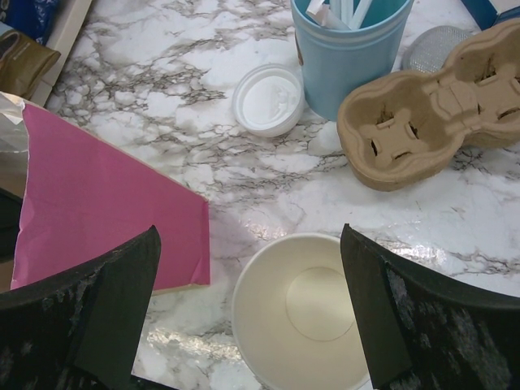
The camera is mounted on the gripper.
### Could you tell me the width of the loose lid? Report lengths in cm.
9.5 centimeters

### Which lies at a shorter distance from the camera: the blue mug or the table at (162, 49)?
The blue mug

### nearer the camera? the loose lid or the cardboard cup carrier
The cardboard cup carrier

